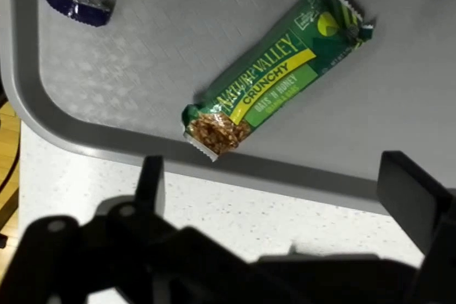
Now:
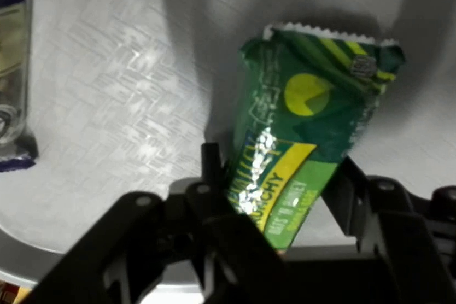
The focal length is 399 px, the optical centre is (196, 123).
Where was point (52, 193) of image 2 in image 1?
[99, 56]
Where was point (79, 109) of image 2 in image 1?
out of view
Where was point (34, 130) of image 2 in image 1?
out of view
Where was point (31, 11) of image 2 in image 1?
out of view
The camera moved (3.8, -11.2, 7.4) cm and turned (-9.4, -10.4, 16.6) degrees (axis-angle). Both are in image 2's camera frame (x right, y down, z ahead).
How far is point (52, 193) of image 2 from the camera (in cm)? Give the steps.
Same point in image 1: (99, 56)
Lens distortion: small
Without the rotation = (99, 56) rotated by (9.4, 10.4, -16.6) degrees = (146, 11)
Parallax in y = 11 - 193 = -182 px
Pixels from centre = 11 - 123 = -112 px
Depth = (focal length * move down - pixels from centre * move ahead) / parallax = (399 * (-11.2) - (-112) * 7.4) / (-182) = (-4468.8 - (-828.8)) / (-182) = -3640 / (-182) = 20.0 cm
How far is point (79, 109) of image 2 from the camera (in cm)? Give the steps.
Same point in image 1: out of view, so can't triangulate
Depth by eye ≈ 16.2 cm
